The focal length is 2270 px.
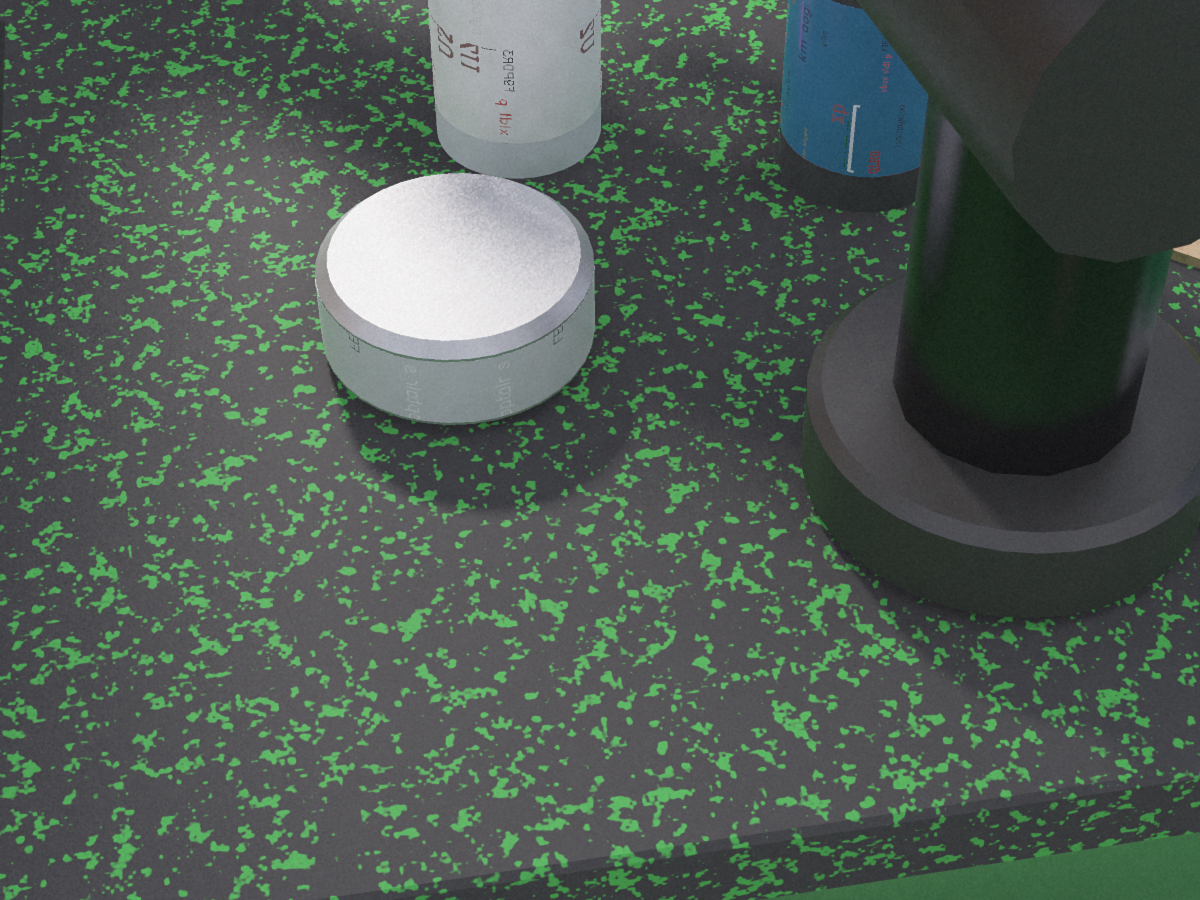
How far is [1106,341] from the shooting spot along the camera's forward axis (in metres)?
0.592

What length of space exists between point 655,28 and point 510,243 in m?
0.171

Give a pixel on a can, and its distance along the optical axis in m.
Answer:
(456, 298), 0.675 m

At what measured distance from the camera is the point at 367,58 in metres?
0.817

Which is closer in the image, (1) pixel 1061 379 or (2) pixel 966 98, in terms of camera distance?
(2) pixel 966 98

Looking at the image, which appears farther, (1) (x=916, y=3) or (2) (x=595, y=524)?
(2) (x=595, y=524)

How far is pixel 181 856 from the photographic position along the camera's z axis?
581 millimetres

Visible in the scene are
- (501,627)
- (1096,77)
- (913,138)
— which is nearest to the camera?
(1096,77)

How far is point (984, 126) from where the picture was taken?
0.521m

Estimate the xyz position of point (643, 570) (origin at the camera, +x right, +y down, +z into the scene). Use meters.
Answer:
(0.012, 0.034, 0.647)

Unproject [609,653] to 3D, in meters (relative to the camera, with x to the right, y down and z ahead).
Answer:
(0.003, 0.056, 0.626)

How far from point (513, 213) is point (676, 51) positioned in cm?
14.7

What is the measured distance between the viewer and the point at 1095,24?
0.491 m

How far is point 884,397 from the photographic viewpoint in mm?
646

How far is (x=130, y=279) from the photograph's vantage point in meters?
0.734

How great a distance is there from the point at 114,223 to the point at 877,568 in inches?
11.28

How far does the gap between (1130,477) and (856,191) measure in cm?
16.8

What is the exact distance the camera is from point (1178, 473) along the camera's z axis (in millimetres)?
625
